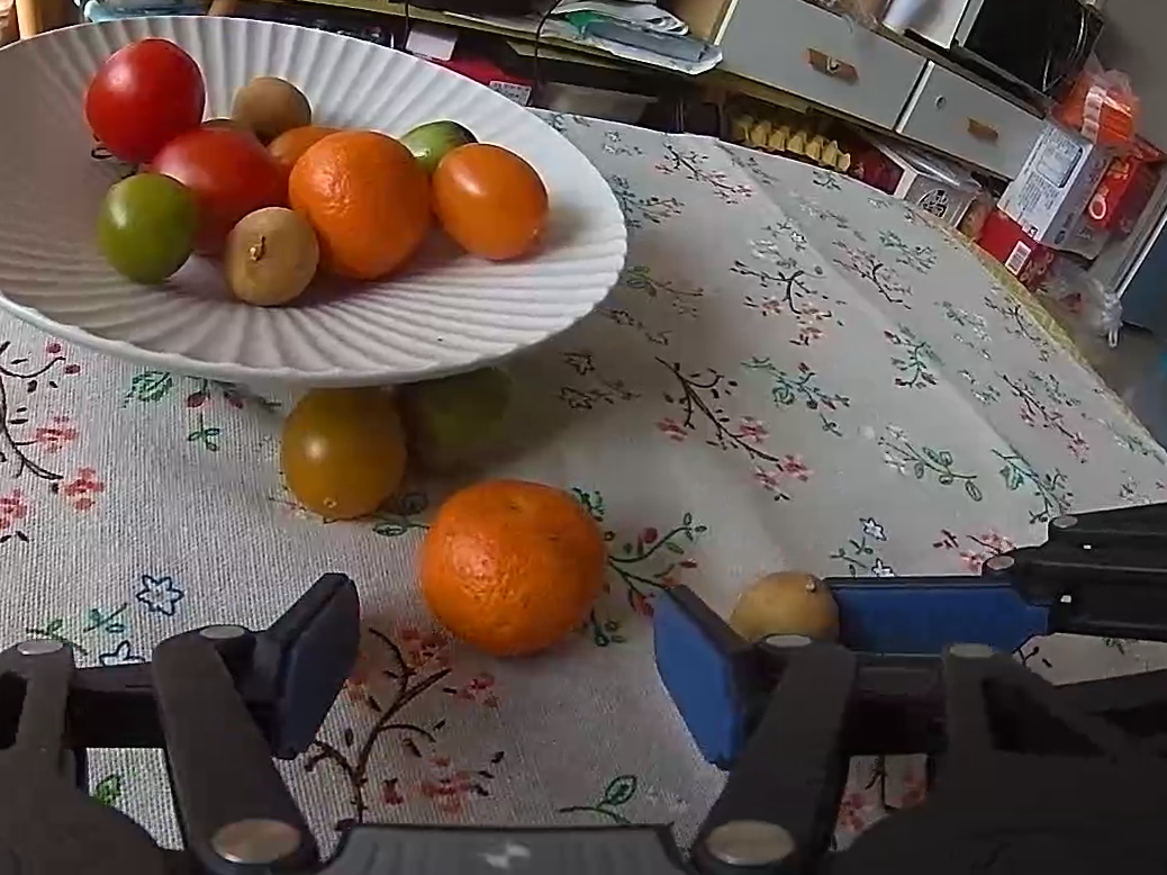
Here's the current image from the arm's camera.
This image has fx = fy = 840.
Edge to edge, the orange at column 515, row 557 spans 3.4 cm.
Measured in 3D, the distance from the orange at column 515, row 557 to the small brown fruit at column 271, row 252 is 10.2 cm.
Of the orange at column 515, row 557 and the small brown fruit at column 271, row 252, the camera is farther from the small brown fruit.
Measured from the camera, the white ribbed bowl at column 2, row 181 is 19.2 cm away.
